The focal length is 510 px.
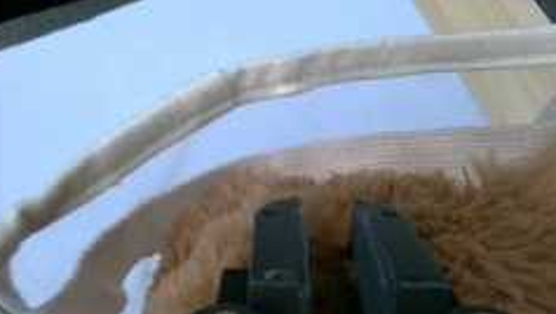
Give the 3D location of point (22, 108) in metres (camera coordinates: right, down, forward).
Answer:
(-0.187, -0.035, 0.374)

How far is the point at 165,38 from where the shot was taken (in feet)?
1.286

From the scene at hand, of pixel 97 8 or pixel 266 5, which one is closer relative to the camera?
pixel 266 5

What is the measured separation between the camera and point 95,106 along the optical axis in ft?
1.206

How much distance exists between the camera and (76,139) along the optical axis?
0.355 metres

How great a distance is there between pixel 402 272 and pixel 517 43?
8.9cm

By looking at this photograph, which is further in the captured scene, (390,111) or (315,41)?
(315,41)

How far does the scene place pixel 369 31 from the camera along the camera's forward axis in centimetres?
37.3

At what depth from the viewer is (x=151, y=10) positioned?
40.8 cm

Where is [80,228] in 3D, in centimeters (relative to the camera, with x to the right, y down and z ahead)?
(-12.5, 4.6, 32.0)

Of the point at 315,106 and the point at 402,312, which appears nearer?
the point at 402,312

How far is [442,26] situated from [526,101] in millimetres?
87

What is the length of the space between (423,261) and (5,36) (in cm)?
151.9

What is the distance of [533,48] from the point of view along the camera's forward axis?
139 millimetres

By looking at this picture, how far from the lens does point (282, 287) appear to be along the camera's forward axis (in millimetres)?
75

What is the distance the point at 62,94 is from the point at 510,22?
333mm

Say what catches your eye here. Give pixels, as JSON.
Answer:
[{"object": "plush toy", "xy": [529, 240]}]

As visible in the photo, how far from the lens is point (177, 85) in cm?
36.8
